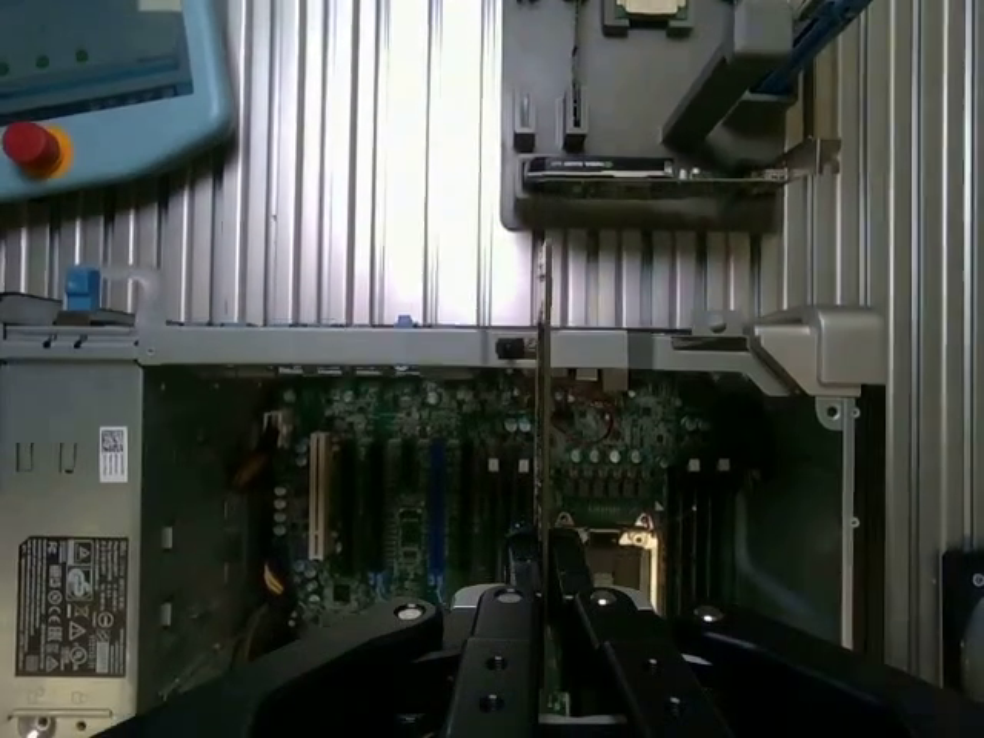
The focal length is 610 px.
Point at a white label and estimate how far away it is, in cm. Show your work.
Pixel: (114, 449)
Opposite edges: (113, 428), (113, 482)
Span in pixels = 482 - 428 = 54 px
True span ≈ 2.5 cm
Distance from the camera = focal length · true span / span in pixels = 610 · 2.5 / 54 = 28.2 cm
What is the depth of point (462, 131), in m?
0.446
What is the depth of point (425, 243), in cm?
44.3
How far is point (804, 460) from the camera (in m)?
0.322
